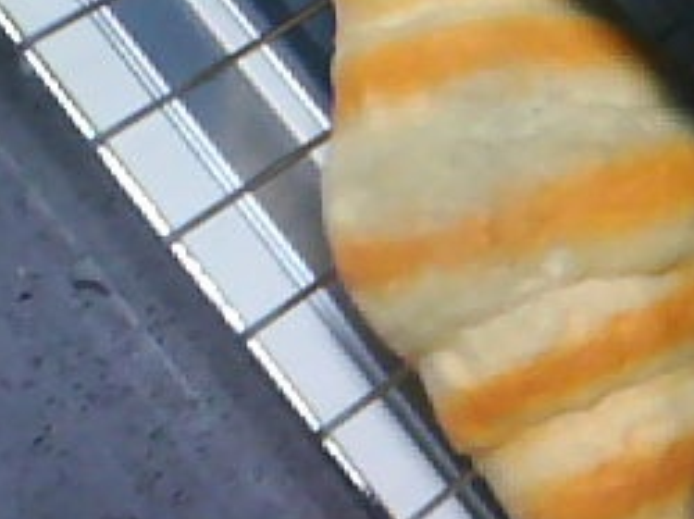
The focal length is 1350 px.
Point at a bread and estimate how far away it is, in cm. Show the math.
Pixel: (537, 223)
Edges: (371, 320), (666, 89)
Span in pixels = √((666 − 371)² + (320 − 89)²) = 375 px
Physical span ≈ 6.6 cm
Depth = focal length × physical span ÷ span in pixels = 1350 × 6.6 ÷ 375 = 23.8 cm
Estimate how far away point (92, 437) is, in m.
0.312
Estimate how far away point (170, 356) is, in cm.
32.5
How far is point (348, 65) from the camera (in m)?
0.250
